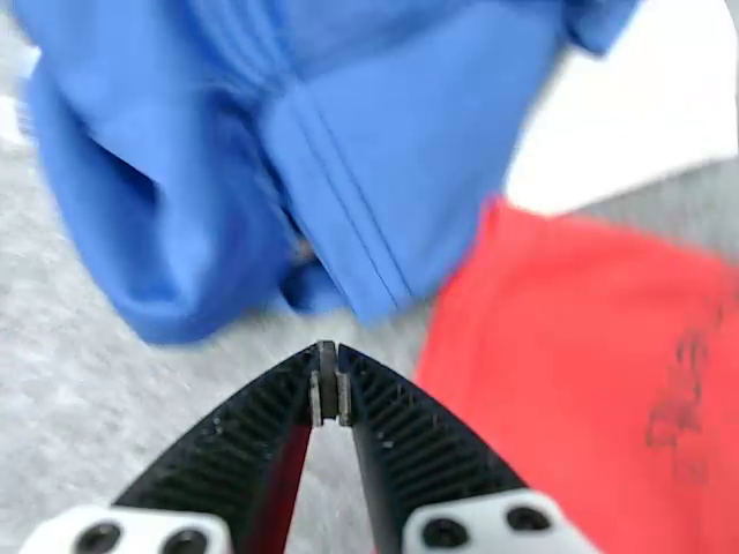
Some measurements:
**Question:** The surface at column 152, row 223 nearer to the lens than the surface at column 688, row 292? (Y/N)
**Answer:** Y

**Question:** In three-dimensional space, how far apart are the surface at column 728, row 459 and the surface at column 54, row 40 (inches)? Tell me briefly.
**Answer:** Looks like 9.5 in.

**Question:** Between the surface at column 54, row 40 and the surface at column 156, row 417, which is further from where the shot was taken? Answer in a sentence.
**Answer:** The surface at column 156, row 417 lies farther out.

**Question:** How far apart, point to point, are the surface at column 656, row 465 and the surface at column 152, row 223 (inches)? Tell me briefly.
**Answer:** Around 7.2 in, point to point.

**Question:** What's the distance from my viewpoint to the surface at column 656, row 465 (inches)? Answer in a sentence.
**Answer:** It's about 7.3 in away.

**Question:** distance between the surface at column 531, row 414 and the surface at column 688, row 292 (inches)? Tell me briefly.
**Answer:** Approximately 2.7 in.

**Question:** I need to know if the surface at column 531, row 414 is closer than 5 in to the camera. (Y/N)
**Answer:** N

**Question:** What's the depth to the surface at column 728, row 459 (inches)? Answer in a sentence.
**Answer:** That's 7.2 in.

